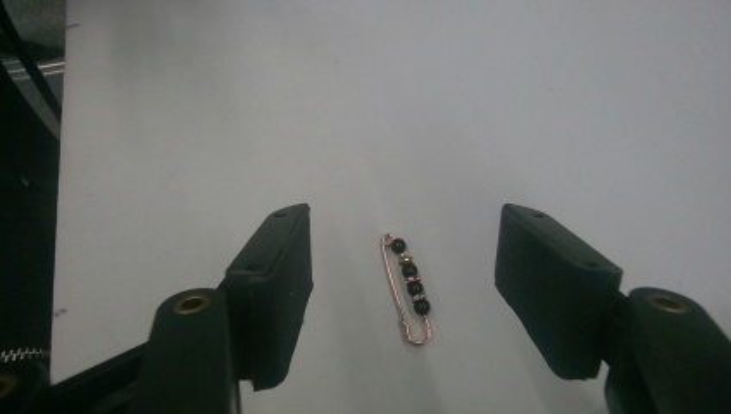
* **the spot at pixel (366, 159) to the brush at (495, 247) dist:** not in this picture
* **lens-to-beaded safety pin distance:** 17.6 cm
